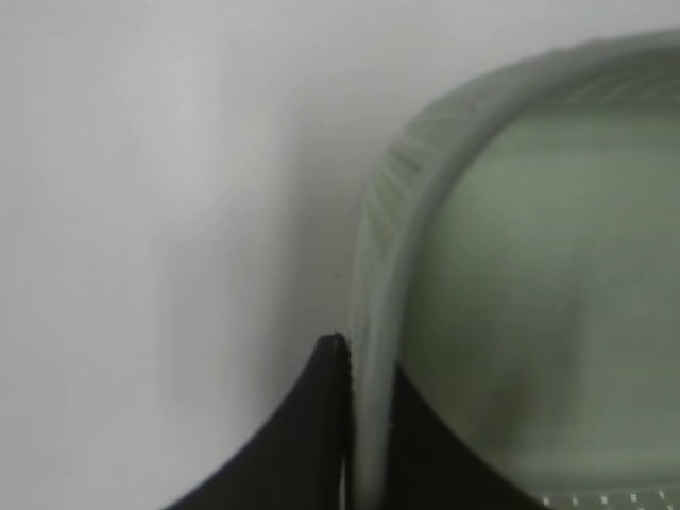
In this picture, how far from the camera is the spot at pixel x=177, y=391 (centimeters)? approx. 22.8 cm
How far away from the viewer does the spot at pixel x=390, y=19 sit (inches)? approx. 7.8 in
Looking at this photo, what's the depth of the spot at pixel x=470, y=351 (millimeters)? approx. 172 mm
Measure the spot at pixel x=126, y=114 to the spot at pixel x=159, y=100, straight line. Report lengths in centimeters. approx. 1.4 cm
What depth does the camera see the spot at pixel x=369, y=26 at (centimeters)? approx. 19.9 cm
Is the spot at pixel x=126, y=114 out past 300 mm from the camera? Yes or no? no
